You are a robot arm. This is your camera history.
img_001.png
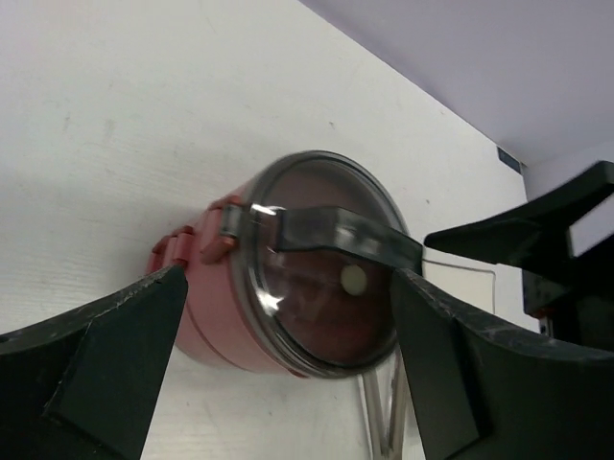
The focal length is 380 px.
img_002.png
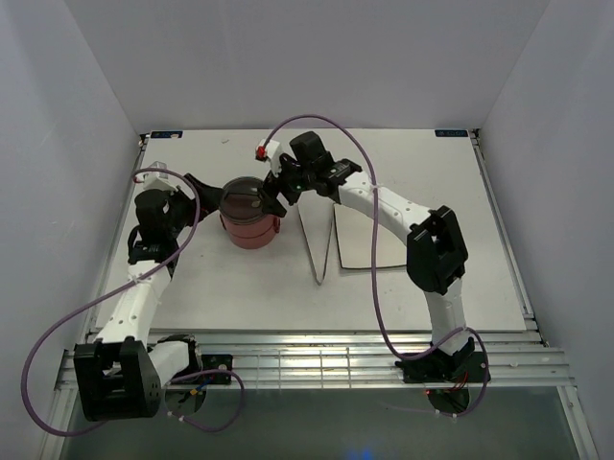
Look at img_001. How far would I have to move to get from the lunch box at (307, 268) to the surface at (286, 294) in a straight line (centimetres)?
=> Around 2 centimetres, point to point.
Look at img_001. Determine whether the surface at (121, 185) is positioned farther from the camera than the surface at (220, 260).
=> yes
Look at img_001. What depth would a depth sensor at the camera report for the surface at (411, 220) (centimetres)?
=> Somewhere near 54 centimetres.
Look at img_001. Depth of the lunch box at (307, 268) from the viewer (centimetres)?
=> The depth is 22 centimetres.
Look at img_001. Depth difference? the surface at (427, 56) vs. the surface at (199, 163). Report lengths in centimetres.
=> Roughly 25 centimetres.
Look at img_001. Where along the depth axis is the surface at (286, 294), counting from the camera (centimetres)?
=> It's roughly 20 centimetres from the lens.
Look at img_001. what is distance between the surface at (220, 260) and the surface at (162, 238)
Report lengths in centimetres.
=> 13 centimetres or so.
